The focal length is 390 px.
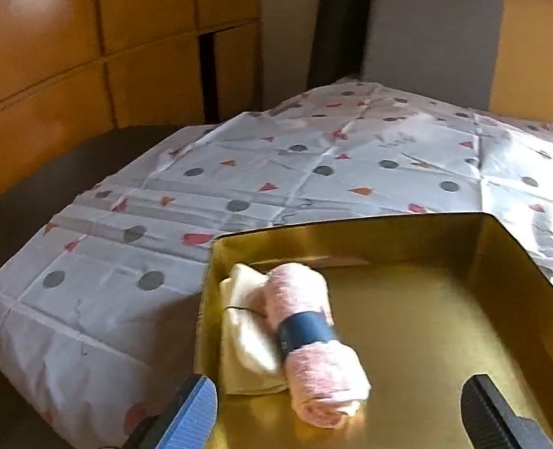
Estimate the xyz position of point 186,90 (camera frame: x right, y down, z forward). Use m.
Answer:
(-0.294, -0.425, 1.165)

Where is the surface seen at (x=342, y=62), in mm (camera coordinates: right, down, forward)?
(191, -516, 1140)

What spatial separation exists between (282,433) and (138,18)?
103.7cm

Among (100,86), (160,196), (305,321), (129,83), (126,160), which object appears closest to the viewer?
(305,321)

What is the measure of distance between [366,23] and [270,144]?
0.720 meters

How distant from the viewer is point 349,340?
299 mm

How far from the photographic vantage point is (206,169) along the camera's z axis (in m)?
0.594

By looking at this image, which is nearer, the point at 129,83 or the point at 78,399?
the point at 78,399

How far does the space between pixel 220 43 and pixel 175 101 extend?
0.926 ft

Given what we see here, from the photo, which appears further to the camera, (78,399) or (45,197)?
(45,197)

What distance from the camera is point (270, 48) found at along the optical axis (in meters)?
1.480

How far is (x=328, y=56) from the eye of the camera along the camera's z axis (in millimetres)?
1155

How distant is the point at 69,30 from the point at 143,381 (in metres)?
0.822

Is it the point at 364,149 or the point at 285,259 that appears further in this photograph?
the point at 364,149

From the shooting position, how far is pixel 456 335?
29.1 centimetres

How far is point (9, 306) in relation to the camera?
0.371 meters

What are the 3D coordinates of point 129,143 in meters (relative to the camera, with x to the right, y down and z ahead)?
(-0.314, -0.176, 0.774)

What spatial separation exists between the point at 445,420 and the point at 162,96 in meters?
1.096

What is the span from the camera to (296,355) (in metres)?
0.248

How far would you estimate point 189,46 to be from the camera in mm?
1118

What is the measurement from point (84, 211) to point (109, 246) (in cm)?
12.0

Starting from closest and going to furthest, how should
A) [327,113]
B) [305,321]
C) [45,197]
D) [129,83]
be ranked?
[305,321] → [45,197] → [327,113] → [129,83]

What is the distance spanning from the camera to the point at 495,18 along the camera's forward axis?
830mm
